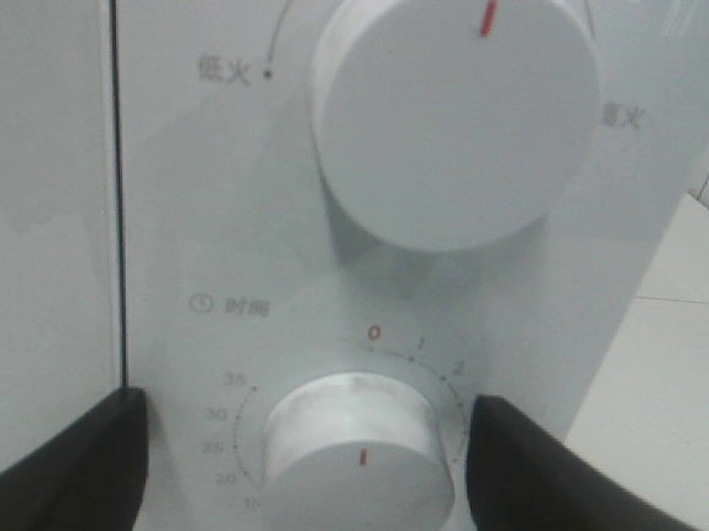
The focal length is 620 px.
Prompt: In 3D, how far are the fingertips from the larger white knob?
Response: 6.8 cm

